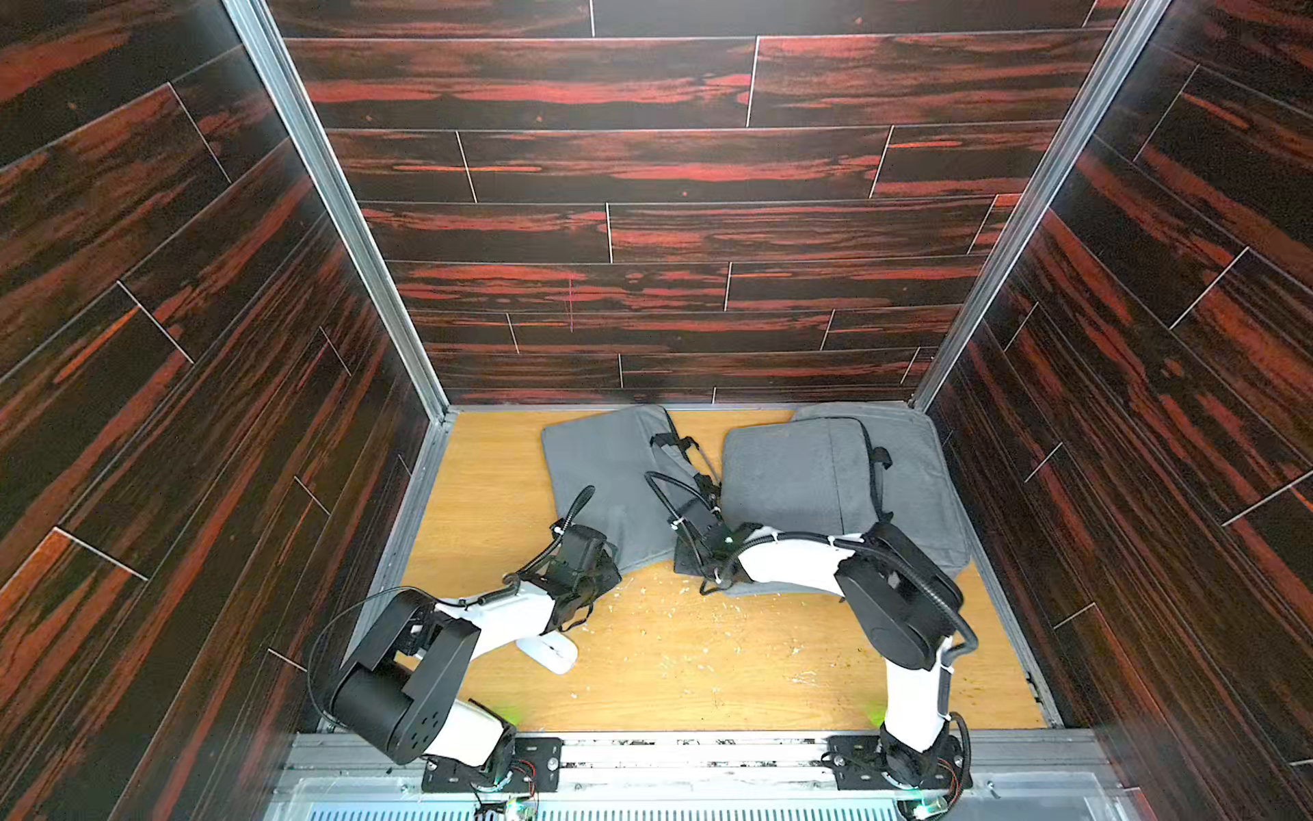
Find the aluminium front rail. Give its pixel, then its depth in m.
(613, 778), 0.741 m
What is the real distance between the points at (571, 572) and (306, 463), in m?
0.468
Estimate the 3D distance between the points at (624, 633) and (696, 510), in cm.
28.4
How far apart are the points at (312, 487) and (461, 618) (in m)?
0.495
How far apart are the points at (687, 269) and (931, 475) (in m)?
0.637
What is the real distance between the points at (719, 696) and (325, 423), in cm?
79.5
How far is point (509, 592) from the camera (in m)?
0.609
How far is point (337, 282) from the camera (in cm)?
87.9
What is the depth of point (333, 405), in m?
0.861
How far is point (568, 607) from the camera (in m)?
0.681
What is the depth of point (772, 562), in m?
0.631
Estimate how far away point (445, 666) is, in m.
0.447
